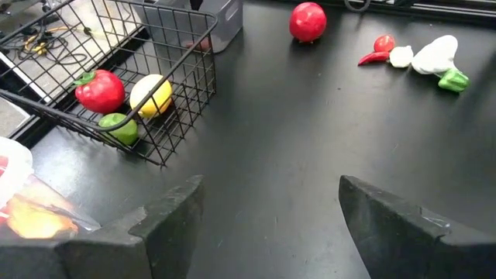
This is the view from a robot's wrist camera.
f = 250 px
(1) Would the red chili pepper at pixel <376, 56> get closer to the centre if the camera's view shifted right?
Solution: yes
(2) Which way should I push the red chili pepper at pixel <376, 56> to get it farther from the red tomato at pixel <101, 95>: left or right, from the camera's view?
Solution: right
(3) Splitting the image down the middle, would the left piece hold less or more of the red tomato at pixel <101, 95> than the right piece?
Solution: more
